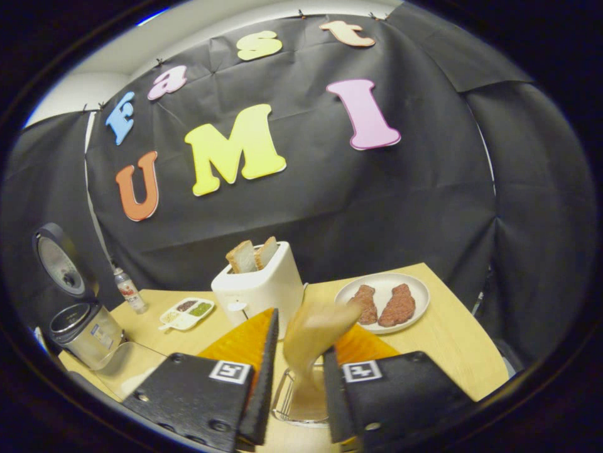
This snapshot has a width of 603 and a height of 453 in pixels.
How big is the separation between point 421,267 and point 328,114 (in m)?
0.595

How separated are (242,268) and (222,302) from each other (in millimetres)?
90

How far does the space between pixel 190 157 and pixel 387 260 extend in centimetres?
82.2

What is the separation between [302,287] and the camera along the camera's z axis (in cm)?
49.8

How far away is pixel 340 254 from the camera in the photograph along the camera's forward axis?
638 millimetres

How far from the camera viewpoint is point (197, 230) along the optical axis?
0.670 meters

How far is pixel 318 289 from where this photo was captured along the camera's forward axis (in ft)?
1.757

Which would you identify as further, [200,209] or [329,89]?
[200,209]

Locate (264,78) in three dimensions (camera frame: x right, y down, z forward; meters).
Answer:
(-0.136, -0.642, 0.568)

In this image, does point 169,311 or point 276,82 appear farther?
point 276,82

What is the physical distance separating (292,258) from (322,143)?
39.5 centimetres

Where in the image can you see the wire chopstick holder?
(294,402)

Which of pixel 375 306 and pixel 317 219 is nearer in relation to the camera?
pixel 375 306

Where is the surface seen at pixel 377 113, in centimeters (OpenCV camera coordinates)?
(24.1, -40.1, 51.0)

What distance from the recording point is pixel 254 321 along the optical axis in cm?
11.8

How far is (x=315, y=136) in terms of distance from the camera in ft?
1.869

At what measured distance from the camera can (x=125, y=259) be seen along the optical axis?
756 mm

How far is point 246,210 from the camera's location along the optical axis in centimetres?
64.8
